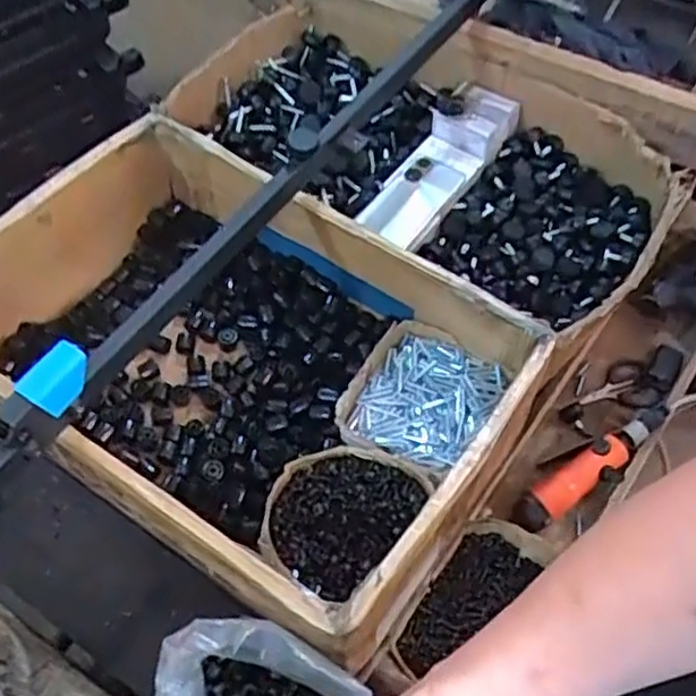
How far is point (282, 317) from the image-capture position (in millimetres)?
895

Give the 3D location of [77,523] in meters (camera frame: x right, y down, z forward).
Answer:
(-0.287, 0.187, 0.817)

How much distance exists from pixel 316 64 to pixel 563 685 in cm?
96.0

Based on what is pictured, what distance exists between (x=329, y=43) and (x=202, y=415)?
624mm

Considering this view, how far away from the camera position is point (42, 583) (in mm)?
760

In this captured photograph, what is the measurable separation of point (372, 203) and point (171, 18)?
2.772ft

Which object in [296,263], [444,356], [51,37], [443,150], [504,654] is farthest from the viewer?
[51,37]

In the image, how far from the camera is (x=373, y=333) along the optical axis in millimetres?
881

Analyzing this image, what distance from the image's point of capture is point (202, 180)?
926 millimetres

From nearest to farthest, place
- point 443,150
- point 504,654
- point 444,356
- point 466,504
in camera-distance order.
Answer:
point 504,654, point 466,504, point 444,356, point 443,150

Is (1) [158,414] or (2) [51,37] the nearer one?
(1) [158,414]

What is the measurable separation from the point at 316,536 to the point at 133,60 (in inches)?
54.83

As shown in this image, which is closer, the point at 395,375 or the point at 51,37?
the point at 395,375

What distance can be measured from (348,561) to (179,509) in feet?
0.57

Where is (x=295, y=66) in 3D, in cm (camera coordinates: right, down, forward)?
(-7.6, -41.1, 113.2)

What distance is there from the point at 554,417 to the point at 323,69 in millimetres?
622

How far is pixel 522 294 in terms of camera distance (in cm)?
90.9

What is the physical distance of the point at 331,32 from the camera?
3.795 ft

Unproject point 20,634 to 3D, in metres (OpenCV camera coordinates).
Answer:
(-0.252, 0.222, 0.592)

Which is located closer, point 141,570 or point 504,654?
point 504,654

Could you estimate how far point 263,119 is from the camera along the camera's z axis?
1077 mm

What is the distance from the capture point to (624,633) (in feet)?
1.35

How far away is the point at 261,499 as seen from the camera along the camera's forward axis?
0.77m
